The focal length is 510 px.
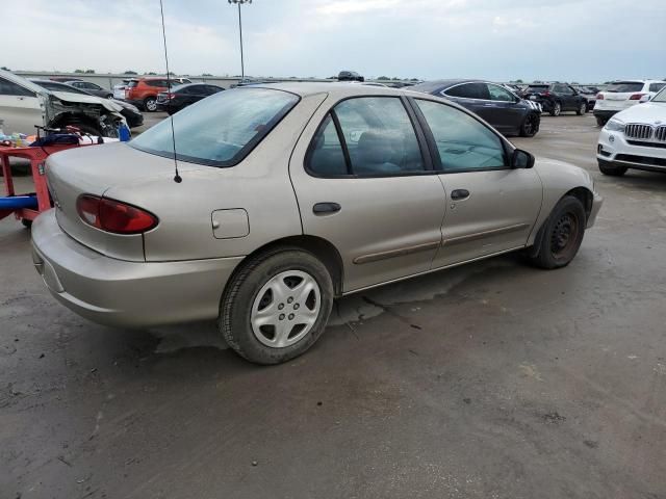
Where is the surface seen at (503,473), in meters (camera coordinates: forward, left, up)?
(2.14, -0.72, -0.95)

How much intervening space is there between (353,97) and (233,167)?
3.22 feet

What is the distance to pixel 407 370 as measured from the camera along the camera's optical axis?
2.89 m

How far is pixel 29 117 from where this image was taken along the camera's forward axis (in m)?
8.41

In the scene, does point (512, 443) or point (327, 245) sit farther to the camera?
point (327, 245)

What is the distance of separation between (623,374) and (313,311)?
5.97ft

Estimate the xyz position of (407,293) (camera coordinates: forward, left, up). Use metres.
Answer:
(3.93, -0.58, -0.34)

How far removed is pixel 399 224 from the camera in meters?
3.16

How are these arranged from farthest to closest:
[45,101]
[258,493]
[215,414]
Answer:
1. [45,101]
2. [215,414]
3. [258,493]

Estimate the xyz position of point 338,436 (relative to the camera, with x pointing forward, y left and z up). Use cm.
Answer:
(235, -3, -87)

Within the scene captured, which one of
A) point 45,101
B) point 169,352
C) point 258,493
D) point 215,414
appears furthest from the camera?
point 45,101

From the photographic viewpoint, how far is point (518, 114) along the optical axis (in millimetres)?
14602

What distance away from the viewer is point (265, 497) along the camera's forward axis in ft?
6.55

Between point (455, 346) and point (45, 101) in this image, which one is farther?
point (45, 101)

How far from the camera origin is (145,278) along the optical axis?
7.63 feet

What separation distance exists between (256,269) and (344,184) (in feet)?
2.37

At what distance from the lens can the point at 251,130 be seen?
2818 millimetres

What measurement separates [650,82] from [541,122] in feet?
14.2

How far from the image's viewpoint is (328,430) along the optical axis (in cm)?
238

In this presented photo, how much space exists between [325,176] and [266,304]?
783mm

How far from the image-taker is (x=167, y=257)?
237 centimetres

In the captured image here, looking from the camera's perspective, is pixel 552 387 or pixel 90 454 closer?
pixel 90 454

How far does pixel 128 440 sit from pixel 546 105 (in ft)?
88.8
